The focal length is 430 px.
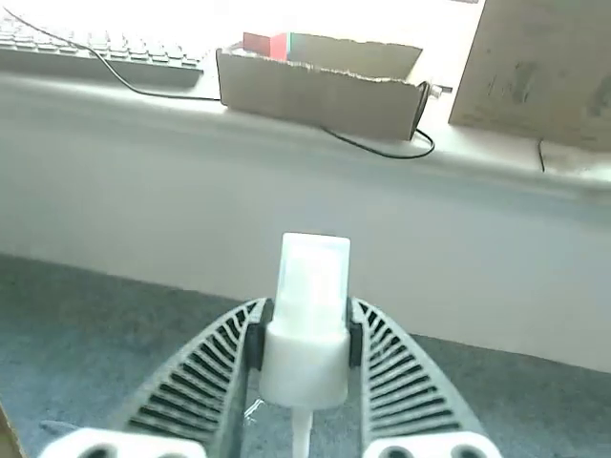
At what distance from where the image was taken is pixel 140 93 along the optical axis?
1.417 feet

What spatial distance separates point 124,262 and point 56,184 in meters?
0.12

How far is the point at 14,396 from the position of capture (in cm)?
45.0

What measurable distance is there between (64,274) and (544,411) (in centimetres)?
64.0

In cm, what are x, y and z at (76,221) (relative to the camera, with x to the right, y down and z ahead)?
(-29.9, -0.9, 53.9)

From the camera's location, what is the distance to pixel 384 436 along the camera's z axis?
80 millimetres

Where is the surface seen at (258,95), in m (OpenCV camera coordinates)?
(-0.054, -0.126, 0.405)

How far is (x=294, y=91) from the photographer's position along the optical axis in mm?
396

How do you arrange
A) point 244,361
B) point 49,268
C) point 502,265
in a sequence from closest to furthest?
point 244,361
point 502,265
point 49,268

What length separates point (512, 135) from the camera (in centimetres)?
43.7

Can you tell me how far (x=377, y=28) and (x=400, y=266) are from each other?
0.46 m

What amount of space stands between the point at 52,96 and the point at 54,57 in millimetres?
54

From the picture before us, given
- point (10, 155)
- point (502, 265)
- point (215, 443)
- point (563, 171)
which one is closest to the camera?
point (215, 443)

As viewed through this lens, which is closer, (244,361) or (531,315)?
(244,361)

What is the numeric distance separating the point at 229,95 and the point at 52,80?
198 millimetres

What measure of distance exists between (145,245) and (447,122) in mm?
386

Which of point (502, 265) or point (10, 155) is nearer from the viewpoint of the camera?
point (502, 265)

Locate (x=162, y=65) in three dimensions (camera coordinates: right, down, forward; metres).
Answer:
(-0.161, -0.173, 0.454)

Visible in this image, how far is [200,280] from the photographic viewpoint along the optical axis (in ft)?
1.83

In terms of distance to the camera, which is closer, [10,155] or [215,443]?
[215,443]

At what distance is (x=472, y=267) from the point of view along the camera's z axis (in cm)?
47.3

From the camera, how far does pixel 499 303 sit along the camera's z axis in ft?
1.61

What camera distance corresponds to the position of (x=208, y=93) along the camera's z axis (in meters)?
0.44
